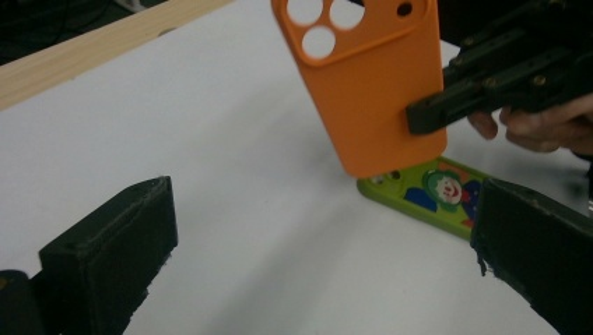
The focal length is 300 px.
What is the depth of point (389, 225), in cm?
25.1
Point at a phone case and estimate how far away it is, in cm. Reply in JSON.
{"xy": [431, 191], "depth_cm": 26.6}
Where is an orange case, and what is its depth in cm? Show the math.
Pixel: (378, 73)
Edge pixels: (309, 89), (441, 80)
Size in the image = √((441 − 309)² + (89 − 80)²) = 132 px
True size ≈ 7.5 cm
Depth = focal length × true size ÷ size in the image = 300 × 7.5 ÷ 132 = 17.0 cm
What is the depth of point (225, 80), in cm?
33.5
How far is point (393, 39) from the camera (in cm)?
15.2
